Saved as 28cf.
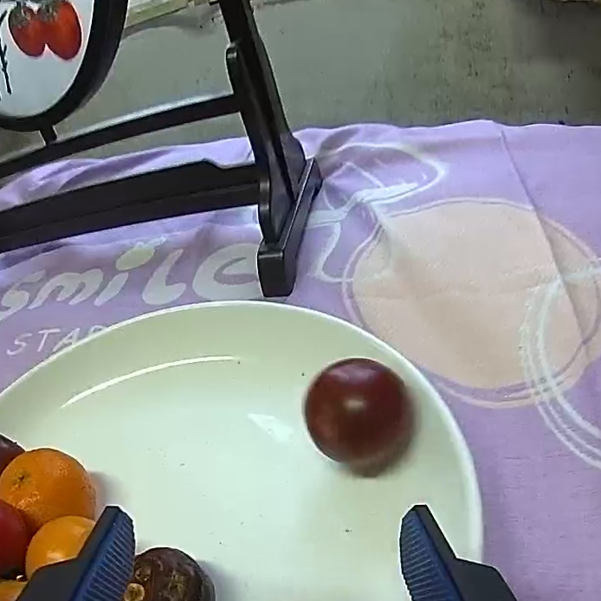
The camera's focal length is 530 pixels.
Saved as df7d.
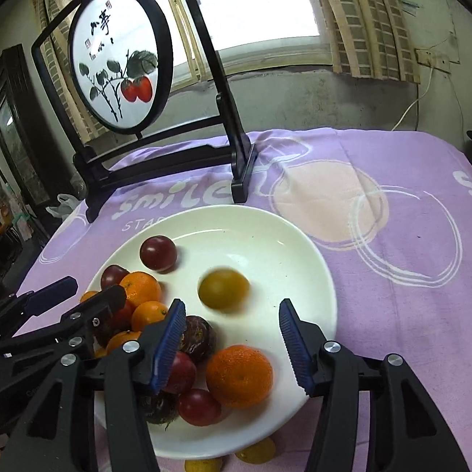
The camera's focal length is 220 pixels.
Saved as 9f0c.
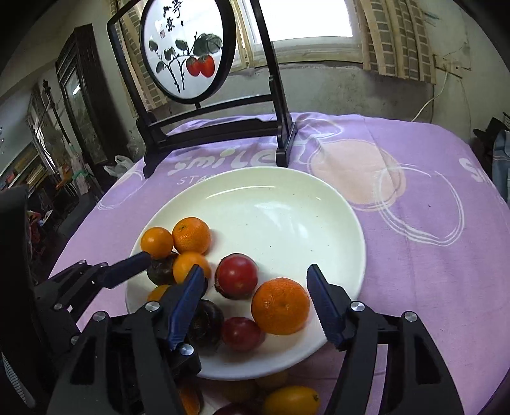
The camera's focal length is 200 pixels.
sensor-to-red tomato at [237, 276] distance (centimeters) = 15.7
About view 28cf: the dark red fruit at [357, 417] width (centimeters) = 4.6
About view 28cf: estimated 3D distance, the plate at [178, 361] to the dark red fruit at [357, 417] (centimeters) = 11.6
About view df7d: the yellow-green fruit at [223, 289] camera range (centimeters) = 16.9
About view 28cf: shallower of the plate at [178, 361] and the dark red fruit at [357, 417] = dark red fruit
